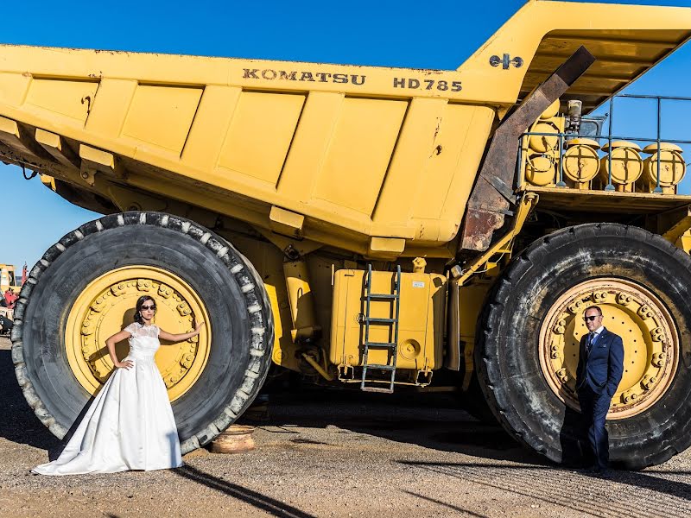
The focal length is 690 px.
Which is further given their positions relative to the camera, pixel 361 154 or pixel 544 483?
pixel 361 154

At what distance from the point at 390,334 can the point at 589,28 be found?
3111mm

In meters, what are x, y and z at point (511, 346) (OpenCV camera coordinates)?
(1.37, 0.72, 5.64)

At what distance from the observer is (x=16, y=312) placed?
18.6ft

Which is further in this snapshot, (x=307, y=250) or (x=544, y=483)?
(x=307, y=250)

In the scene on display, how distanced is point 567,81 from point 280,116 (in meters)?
2.45

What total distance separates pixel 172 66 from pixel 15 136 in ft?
4.73

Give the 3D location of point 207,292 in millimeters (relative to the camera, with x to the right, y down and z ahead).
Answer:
(-1138, 275, 5725)

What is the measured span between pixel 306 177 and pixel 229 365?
5.51 ft

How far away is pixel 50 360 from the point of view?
221 inches

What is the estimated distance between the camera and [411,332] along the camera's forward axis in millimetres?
5845

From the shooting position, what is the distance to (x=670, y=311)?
5.71 meters

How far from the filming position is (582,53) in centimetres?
567

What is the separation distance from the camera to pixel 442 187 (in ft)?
19.1

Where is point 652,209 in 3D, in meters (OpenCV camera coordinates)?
(2.74, -0.44, 6.10)

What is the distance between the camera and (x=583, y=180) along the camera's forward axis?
19.4 ft

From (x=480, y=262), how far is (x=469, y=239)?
0.21 m

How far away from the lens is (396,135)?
5.85 meters

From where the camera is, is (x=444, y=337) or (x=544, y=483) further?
(x=444, y=337)

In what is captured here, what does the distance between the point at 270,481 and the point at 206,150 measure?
2.70m

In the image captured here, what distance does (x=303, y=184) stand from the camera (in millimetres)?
5778
